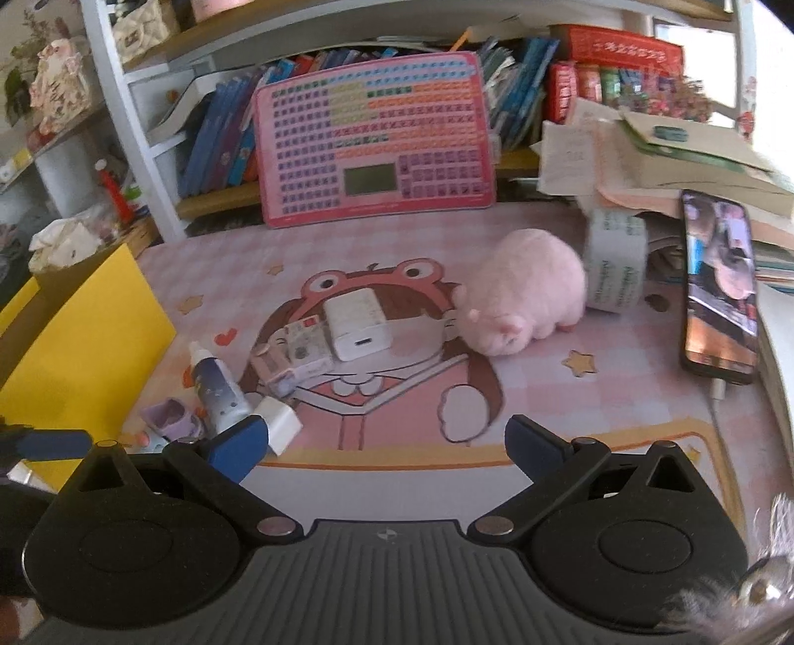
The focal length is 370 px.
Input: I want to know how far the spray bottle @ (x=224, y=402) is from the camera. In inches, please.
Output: 9.3 inches
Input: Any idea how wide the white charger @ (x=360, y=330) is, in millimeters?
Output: 44 millimeters
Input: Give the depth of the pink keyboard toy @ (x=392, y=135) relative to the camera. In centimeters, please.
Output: 43.1 centimeters
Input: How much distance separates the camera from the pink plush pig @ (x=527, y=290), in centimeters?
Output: 22.9 centimeters
